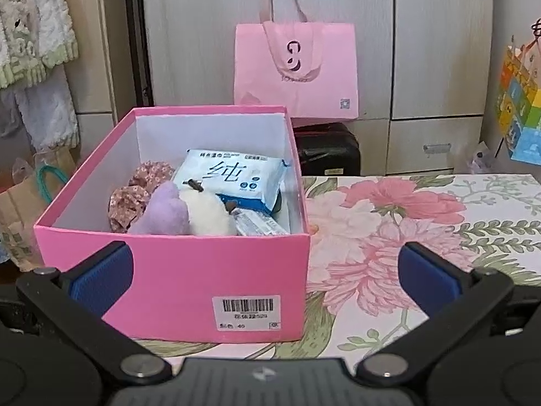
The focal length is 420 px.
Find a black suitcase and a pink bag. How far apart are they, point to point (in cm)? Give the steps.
Black suitcase: at (328, 150), depth ~ 100.9 cm
Pink bag: at (301, 65), depth ~ 103.0 cm
Offset across the image ~ 22.4 cm
Depth offset = 103.0 - 100.9 = 2.1 cm
Distance = sqrt(offset across the image**2 + depth offset**2) = sqrt(22.4**2 + 2.1**2) = 22.5 cm
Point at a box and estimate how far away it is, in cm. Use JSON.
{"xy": [187, 280], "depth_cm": 27.8}
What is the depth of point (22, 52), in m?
0.95
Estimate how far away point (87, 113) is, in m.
1.28
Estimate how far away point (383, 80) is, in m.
1.17
